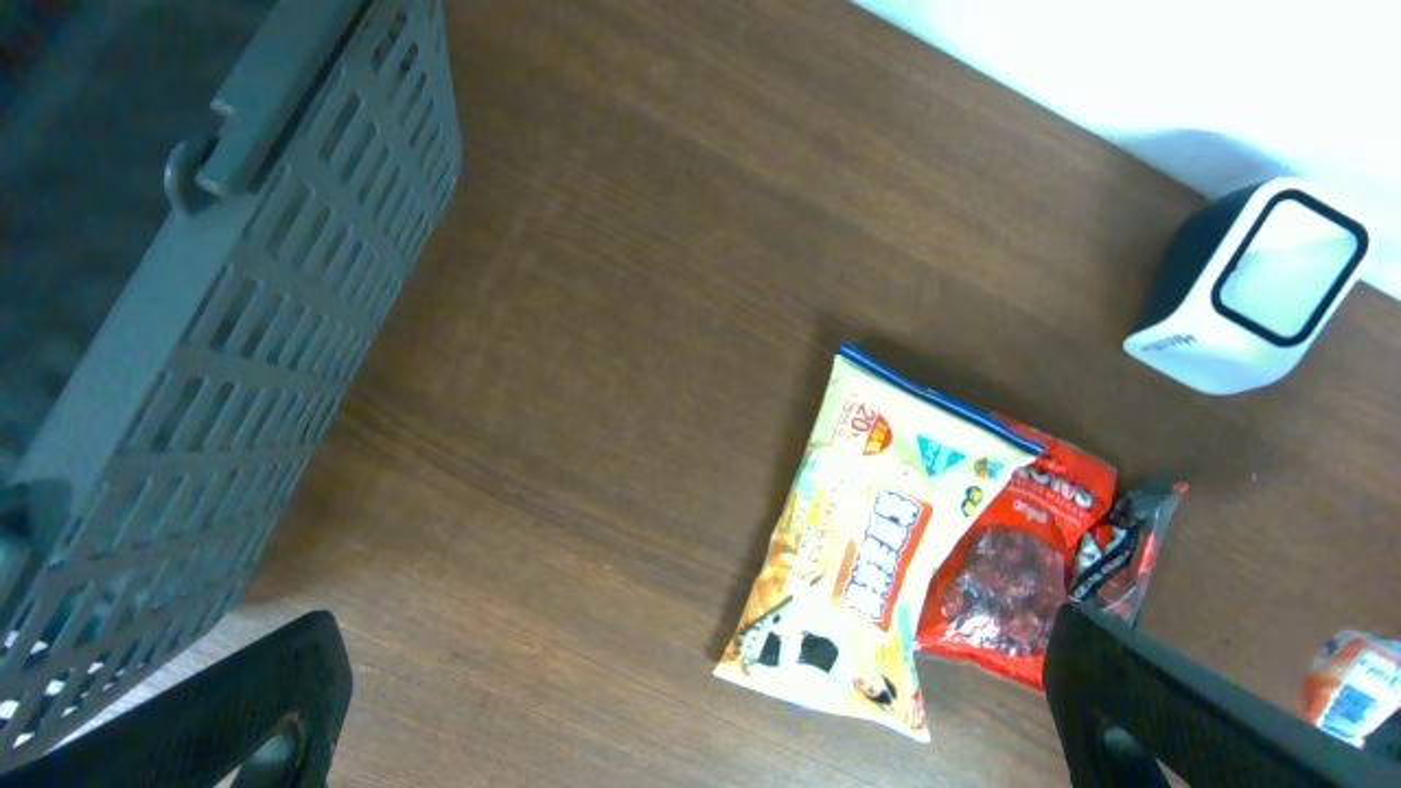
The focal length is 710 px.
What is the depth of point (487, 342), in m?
0.45
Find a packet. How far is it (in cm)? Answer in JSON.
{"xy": [1349, 703], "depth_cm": 33.2}
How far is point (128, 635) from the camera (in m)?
0.28
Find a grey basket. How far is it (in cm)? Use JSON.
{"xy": [187, 338], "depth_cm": 21.5}
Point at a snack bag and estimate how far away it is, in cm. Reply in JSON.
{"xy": [911, 458], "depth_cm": 43.3}
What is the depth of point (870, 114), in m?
0.50
